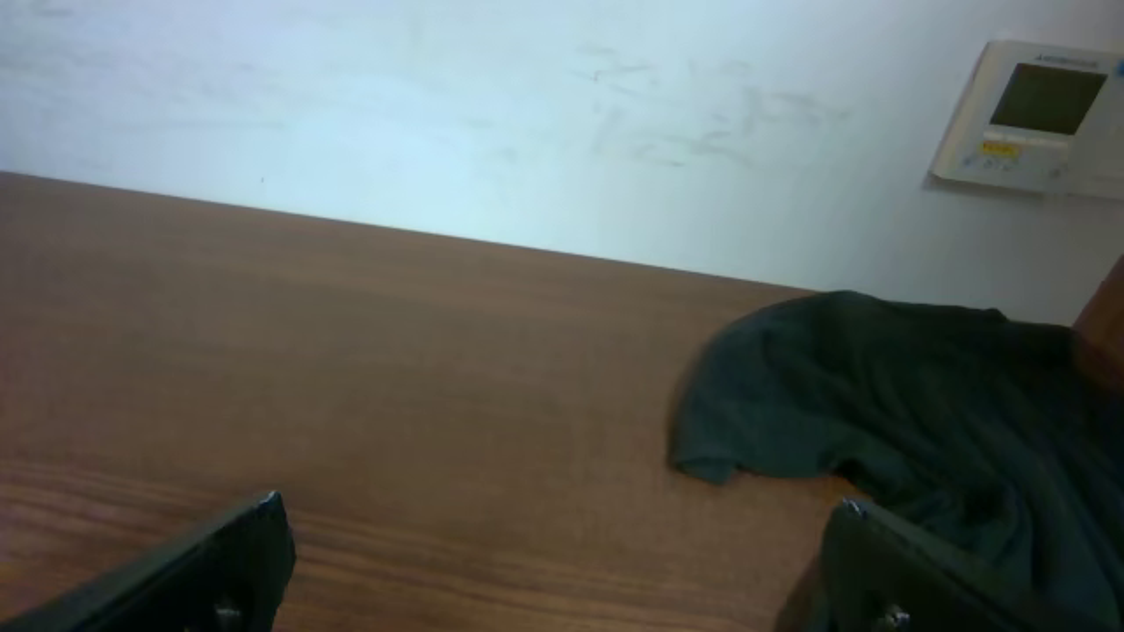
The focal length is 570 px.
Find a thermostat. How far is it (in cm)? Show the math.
Pixel: (1037, 130)
Edge pixels: (1027, 190), (1045, 46)
Size in pixels = √((1045 - 1027)² + (190 - 46)²) = 145 px
Real size ≈ 12.9 cm
Distance from the camera = focal length · real size / size in pixels = 570 · 12.9 / 145 = 50.7 cm
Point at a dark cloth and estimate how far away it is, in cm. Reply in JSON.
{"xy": [926, 401], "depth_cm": 41.0}
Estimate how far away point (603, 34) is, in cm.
53.6
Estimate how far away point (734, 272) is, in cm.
63.4
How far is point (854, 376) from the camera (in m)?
0.441
